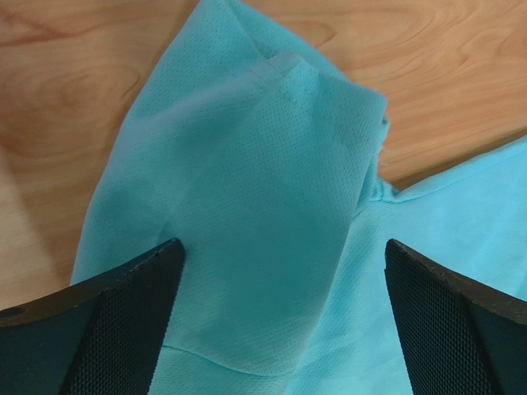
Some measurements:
range to the cloth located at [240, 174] from gripper tips (cm)	3.5
